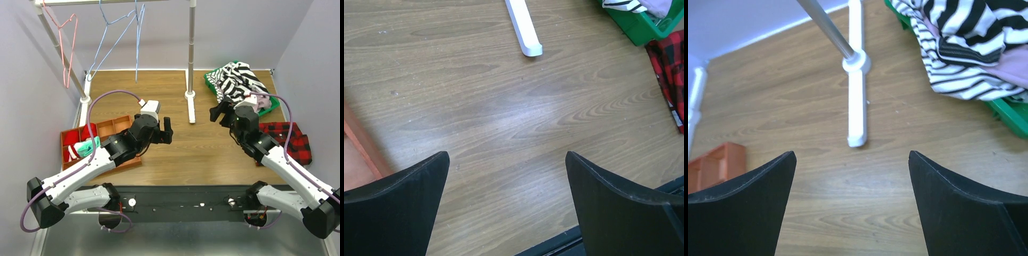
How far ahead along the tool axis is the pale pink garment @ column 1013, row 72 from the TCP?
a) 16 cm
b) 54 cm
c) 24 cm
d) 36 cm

a

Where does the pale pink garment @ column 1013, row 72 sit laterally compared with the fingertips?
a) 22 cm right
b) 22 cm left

a

